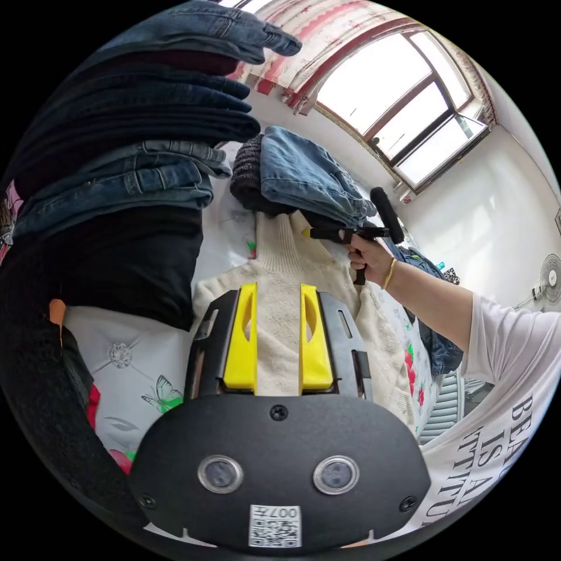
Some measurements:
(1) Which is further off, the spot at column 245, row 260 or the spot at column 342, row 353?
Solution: the spot at column 245, row 260
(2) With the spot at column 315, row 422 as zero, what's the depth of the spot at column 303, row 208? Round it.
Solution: approximately 30 cm
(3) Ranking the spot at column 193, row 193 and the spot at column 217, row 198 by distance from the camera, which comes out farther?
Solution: the spot at column 217, row 198
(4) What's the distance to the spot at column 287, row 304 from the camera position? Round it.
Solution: approximately 29 cm
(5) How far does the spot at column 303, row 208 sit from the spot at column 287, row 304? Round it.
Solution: approximately 21 cm
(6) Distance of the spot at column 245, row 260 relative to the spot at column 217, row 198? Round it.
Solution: approximately 17 cm
